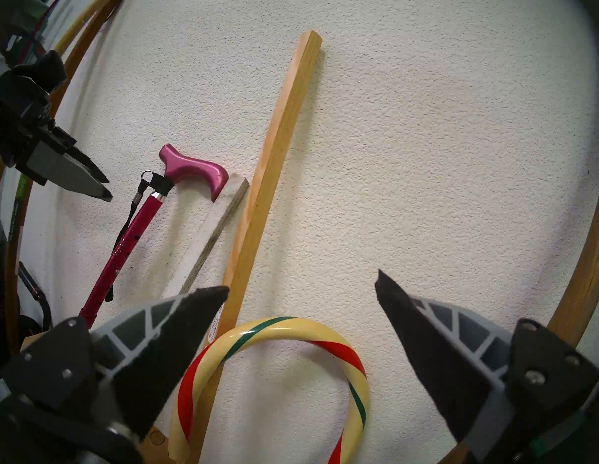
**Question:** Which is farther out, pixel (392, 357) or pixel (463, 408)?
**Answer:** pixel (392, 357)

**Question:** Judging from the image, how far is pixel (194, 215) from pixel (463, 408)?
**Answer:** 32.6 centimetres

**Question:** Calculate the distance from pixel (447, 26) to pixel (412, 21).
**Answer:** 4.1 centimetres

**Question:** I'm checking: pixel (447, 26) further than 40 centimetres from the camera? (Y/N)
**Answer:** N

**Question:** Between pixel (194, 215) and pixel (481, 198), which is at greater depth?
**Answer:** pixel (194, 215)

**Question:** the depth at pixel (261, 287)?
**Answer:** 29.2 centimetres

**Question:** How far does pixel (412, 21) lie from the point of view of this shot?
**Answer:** 23.1 centimetres

